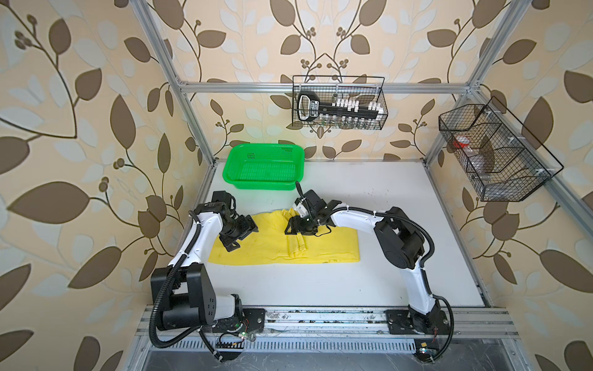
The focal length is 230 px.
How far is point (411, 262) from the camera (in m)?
0.542
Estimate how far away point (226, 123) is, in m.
1.088
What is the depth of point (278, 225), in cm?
97.1
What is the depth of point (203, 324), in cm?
42.8
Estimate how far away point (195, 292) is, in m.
0.420
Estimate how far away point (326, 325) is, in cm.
75.3
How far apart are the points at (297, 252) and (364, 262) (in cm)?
26.6
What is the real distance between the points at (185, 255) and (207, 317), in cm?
12.4
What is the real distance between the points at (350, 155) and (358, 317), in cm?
77.0
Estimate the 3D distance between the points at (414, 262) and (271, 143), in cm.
86.1
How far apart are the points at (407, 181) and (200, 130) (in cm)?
105.9
